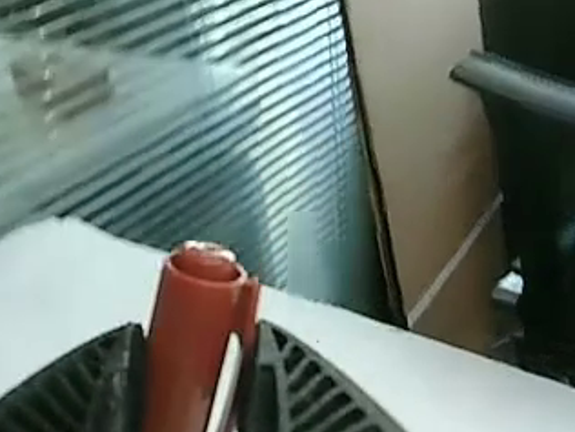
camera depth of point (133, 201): 0.995 meters.
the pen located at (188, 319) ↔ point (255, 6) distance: 1.009 meters.
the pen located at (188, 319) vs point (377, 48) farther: Point (377, 48).
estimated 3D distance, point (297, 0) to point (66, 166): 0.441 meters.
